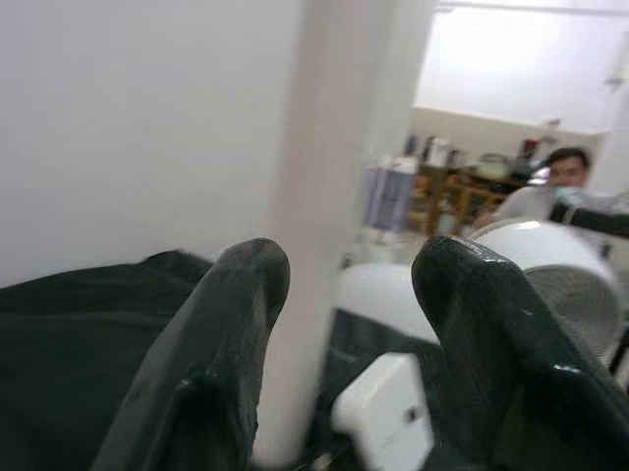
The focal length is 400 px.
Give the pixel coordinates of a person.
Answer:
(565, 176)

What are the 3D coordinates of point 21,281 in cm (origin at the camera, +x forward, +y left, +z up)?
(47.0, 35.7, -5.6)

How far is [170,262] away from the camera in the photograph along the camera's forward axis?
2.219 ft

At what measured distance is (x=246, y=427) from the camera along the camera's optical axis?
6.2cm

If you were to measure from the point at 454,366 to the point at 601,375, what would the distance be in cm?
2.5

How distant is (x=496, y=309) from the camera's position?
6.6 cm

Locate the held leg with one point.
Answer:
[324, 196]

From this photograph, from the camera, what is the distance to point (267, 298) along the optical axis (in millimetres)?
83

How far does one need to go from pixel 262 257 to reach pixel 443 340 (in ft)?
0.139

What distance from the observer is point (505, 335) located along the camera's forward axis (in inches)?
2.44

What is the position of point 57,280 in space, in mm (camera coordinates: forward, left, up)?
(524, 348, -61)

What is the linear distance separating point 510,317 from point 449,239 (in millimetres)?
33

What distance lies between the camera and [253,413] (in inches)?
2.63

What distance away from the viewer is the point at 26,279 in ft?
1.554

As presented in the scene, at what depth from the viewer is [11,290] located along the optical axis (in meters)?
0.475
